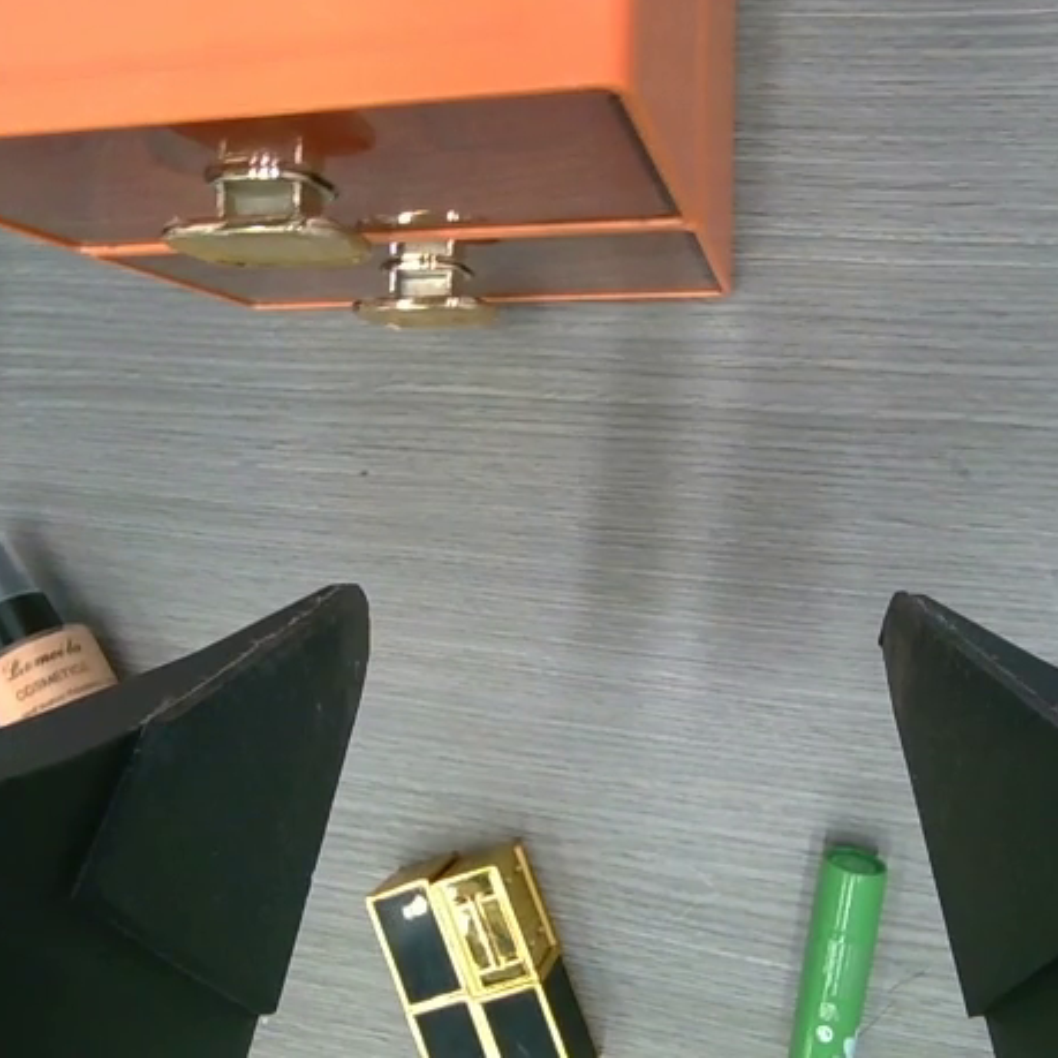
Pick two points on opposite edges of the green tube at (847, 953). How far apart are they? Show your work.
Physical span ≈ 2.0 cm
Opposite edges: (805, 946), (875, 958)
Apparent span = sqrt((875 - 805)^2 + (958 - 946)^2) = 71 px
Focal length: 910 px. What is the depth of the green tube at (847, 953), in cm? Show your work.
Depth = focal length * physical span / apparent span = 910 * 2.0 / 71 = 25.6 cm
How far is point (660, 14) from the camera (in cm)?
15.4
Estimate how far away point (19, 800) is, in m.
0.067
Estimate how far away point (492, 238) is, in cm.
21.3
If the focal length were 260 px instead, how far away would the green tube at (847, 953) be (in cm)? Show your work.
Depth = focal length * physical span / apparent span = 260 * 2.0 / 71 = 7.3 cm
